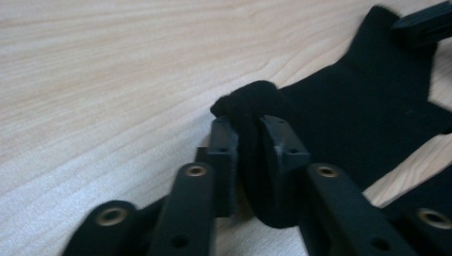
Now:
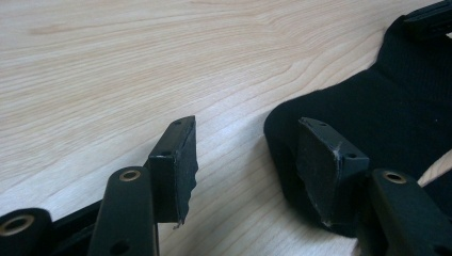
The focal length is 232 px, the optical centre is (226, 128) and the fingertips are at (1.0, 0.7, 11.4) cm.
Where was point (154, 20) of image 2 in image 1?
[120, 14]
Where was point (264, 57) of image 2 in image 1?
[239, 53]
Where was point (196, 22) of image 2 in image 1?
[167, 16]
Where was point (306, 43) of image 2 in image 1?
[287, 38]
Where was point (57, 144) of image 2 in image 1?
out of view
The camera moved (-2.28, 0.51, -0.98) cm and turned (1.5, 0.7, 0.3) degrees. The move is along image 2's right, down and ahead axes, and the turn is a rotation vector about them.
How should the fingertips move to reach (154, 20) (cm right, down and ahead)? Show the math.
Same point in image 1: (120, 14)
Lens distortion: small
Corrected for the turn = (120, 14) rotated by (-1.5, -0.7, -0.3) degrees = (117, 21)
Parallax in x = 117 - 154 = -37 px
Pixels from centre = 117 - 226 = -109 px
Depth = (focal length * move right - pixels from centre * move ahead) / parallax = (232 * (-2.28) - (-109) * (-0.98)) / (-37) = (-528.96 - 106.82) / (-37) = -635.78 / (-37) = 17.2 cm
Right of the camera = (x - centre x) * depth / focal length = (154 - 226) * 17.2 / 232 = -5.3 cm
Down from the camera = (y - centre y) * depth / focal length = (20 - 128) * 17.2 / 232 = -8.0 cm
Offset = (right, down, depth) - fingertips = (-5.3, -8.0, 17.2) - (1.0, 0.7, 11.4) = (-6.3, -8.7, 5.8) cm
Would the fingertips close on that exact spot? no
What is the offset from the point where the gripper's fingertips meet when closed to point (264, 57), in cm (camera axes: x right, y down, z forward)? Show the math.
Same point in image 1: (239, 53)
Lens distortion: small
Corrected for the turn = (239, 53) rotated by (-1.5, -0.7, -0.3) degrees = (236, 60)
Parallax in x = 236 - 264 = -28 px
Pixels from centre = 236 - 226 = 10 px
Depth = (focal length * move right - pixels from centre * move ahead) / parallax = (232 * (-2.28) - 10 * (-0.98)) / (-28) = (-528.96 - (-9.8)) / (-28) = -519.16 / (-28) = 18.5 cm
Right of the camera = (x - centre x) * depth / focal length = (264 - 226) * 18.5 / 232 = 3.0 cm
Down from the camera = (y - centre y) * depth / focal length = (57 - 128) * 18.5 / 232 = -5.7 cm
Offset = (right, down, depth) - fingertips = (3.0, -5.7, 18.5) - (1.0, 0.7, 11.4) = (2.0, -6.4, 7.1) cm
Would the fingertips close on that exact spot? no
